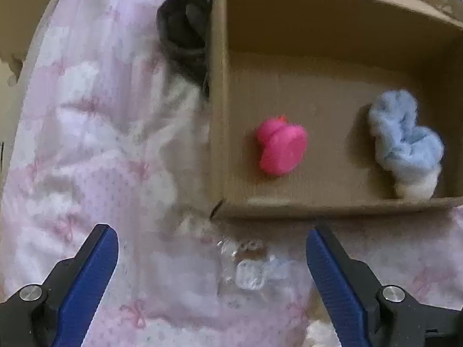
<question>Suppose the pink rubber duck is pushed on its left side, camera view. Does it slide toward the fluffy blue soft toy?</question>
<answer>yes</answer>
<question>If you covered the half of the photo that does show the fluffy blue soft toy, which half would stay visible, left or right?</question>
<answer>left</answer>
